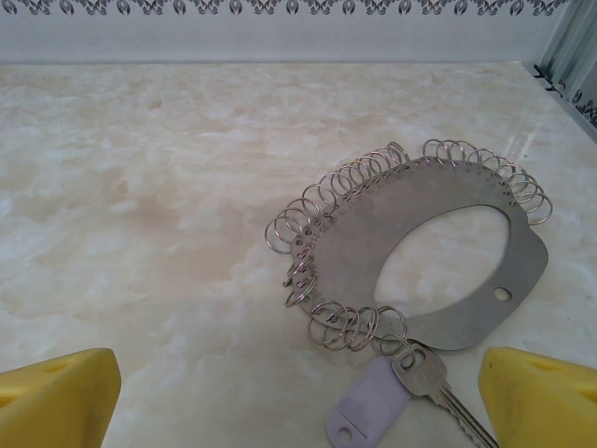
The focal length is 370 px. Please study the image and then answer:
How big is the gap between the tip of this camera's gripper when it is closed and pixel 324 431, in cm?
8.0

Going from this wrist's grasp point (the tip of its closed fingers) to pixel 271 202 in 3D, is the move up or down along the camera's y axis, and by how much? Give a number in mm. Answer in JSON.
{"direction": "up", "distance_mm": 53}

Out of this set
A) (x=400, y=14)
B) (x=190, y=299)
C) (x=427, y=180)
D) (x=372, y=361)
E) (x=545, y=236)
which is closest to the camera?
(x=372, y=361)

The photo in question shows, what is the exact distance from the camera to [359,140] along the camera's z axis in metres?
0.295

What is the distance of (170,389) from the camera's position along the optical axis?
16.5cm

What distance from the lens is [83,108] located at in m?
0.325

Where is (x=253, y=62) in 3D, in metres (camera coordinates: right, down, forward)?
(-0.051, -0.187, 0.413)

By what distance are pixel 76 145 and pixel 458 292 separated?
0.296 meters

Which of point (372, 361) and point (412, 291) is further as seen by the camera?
point (412, 291)

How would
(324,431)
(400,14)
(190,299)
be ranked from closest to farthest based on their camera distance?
(324,431) → (190,299) → (400,14)

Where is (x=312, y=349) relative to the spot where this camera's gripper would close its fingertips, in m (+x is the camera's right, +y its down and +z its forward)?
(0.006, 0.024, 0.085)

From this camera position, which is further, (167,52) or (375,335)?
(167,52)

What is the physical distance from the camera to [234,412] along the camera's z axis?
0.523 feet

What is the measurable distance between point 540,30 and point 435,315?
0.392 meters

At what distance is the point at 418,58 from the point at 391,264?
305mm

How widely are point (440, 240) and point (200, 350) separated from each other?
15.2 cm

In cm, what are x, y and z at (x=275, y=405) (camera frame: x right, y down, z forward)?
(-1.0, 7.8, 16.1)

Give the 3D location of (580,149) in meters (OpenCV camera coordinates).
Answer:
(0.224, -0.062, 0.289)

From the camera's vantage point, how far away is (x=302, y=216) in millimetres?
239

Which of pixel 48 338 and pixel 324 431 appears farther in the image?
pixel 48 338

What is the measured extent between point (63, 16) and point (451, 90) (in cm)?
41.2

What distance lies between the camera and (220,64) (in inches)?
15.15

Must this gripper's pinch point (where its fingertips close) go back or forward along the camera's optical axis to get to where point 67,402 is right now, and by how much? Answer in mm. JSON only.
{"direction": "back", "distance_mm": 19}

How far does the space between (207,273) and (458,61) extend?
1.239 feet

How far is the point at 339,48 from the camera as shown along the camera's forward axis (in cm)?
41.3

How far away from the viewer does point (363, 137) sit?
0.974 ft

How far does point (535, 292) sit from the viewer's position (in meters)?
0.200
